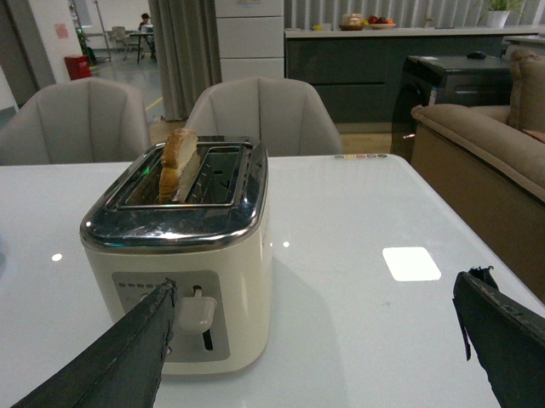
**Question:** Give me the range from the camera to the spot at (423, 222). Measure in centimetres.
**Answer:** Approximately 60.6 cm

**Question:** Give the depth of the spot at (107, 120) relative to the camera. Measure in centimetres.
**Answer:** Approximately 101.9 cm

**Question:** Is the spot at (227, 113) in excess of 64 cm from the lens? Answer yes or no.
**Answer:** Yes

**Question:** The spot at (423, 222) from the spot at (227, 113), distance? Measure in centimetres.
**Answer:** Approximately 65.8 cm

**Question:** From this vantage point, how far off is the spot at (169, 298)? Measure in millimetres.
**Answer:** Approximately 98 mm

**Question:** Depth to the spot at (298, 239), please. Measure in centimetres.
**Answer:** Approximately 56.9 cm

